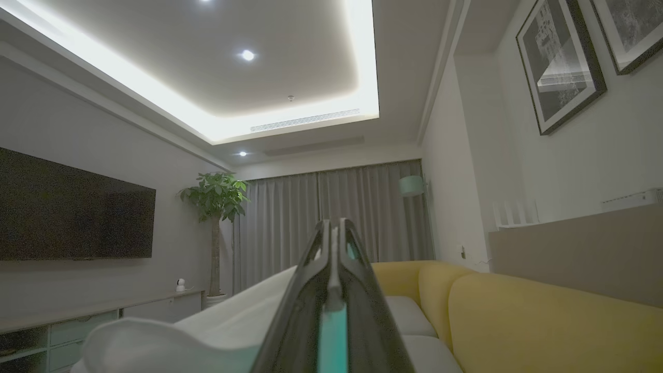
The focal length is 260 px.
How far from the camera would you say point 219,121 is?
3.197 metres

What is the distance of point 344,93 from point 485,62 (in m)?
1.431

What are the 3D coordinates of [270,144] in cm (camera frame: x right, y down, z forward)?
(-85.0, -86.9, 353.6)

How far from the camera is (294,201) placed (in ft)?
12.371

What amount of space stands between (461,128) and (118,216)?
2913 mm

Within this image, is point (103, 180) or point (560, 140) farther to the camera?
point (103, 180)

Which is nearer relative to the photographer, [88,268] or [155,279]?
[88,268]

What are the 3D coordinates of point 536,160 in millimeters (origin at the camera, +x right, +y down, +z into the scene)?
(1119, -256, 1371)

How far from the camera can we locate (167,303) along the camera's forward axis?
7.691 ft

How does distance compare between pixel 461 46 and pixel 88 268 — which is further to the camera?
pixel 88 268

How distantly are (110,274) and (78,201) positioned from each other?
0.668 metres

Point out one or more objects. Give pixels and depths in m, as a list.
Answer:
- yellow sofa [543, 321]: 0.546 m

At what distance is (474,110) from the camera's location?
167.1 cm

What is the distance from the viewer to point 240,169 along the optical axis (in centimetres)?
400.4

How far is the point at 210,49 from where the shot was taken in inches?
84.34

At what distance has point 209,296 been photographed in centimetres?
304.4

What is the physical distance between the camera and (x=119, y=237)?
7.292ft

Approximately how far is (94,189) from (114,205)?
200 mm
